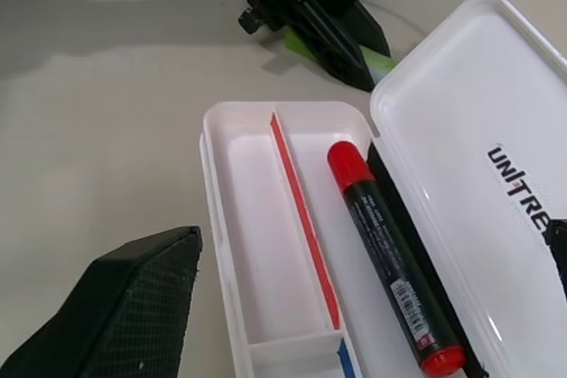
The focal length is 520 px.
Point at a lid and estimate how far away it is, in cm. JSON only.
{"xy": [501, 144], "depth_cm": 21.0}
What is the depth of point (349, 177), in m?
0.237
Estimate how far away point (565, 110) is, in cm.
19.4
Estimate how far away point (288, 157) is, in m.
0.249
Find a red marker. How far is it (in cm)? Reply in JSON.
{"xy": [437, 349], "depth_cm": 18.4}
